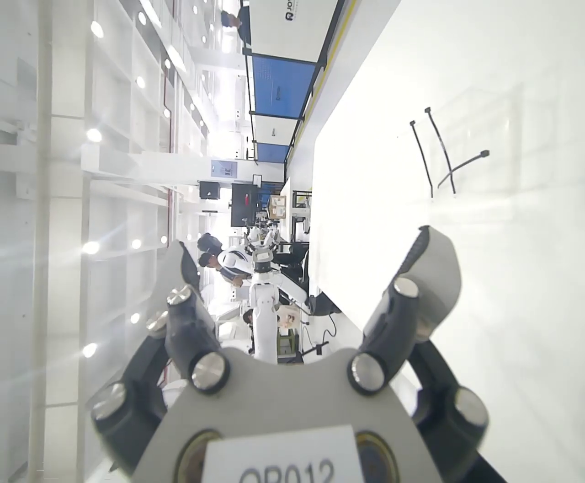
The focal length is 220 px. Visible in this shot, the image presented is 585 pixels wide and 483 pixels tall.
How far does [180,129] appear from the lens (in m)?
6.123

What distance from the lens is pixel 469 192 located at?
0.215 metres

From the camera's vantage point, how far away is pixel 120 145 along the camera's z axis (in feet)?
18.052

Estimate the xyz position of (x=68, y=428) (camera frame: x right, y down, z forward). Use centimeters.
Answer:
(-416.3, 361.5, 359.9)

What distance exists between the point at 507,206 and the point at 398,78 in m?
0.275

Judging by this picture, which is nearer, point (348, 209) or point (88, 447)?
point (348, 209)

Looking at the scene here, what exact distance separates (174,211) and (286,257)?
5.237 meters

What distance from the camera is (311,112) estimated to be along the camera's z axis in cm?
334.8

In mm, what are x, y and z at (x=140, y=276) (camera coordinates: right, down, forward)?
(-4411, 1318, 5701)

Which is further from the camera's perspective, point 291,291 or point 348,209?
point 291,291

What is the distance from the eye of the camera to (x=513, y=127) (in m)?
0.179

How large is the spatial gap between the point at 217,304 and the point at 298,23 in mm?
6865

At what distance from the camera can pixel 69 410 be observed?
361.1cm

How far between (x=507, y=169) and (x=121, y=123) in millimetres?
7362

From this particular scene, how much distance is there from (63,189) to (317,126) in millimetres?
5477

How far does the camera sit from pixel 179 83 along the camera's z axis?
234.90 inches

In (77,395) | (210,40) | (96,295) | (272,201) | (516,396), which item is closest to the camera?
(516,396)

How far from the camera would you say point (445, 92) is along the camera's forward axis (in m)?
0.250

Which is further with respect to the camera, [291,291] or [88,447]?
[88,447]

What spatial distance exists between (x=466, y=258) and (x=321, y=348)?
3.195 metres

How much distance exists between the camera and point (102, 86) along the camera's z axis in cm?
464.9

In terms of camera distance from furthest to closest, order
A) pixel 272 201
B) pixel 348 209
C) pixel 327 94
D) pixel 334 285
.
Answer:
1. pixel 327 94
2. pixel 272 201
3. pixel 334 285
4. pixel 348 209

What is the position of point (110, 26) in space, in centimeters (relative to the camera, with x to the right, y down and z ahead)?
(-400.5, -434.3, 431.6)
